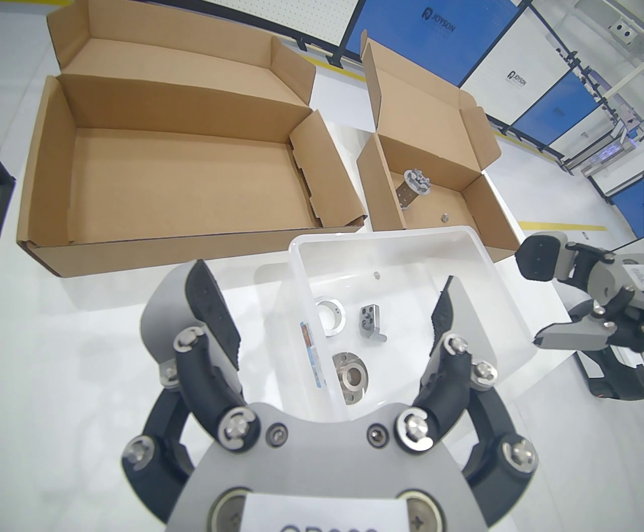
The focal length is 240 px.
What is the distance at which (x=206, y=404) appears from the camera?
6.7 cm

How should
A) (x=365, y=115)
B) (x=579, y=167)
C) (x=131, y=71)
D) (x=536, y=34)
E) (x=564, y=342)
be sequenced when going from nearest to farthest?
(x=564, y=342), (x=131, y=71), (x=365, y=115), (x=536, y=34), (x=579, y=167)

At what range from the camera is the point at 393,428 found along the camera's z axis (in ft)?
0.19

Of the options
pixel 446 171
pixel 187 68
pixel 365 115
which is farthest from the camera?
pixel 365 115

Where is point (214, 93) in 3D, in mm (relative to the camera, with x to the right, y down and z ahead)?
(-143, -232, 311)

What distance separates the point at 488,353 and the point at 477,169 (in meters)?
0.59

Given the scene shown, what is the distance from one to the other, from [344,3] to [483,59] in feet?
5.36

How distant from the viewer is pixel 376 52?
47.0 centimetres

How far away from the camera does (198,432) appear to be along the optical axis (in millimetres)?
210

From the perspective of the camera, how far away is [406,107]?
488 mm

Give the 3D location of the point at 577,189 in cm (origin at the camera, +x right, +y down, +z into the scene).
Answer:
(432.8, -131.3, 371.4)

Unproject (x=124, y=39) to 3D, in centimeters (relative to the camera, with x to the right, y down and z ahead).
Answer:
(-31.0, -35.9, 33.8)

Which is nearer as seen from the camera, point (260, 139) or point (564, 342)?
point (564, 342)

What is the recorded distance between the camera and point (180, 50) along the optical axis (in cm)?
38.0

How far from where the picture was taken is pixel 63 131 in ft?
0.80

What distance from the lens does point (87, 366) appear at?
0.653ft

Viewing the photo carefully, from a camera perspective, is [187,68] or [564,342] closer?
[564,342]

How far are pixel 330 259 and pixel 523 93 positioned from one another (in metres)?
4.09

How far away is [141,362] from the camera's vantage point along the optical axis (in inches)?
8.52

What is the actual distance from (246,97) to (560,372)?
214.6 cm

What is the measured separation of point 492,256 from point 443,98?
40.2 centimetres

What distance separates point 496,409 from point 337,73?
246.9 centimetres

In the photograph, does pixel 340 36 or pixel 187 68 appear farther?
pixel 340 36
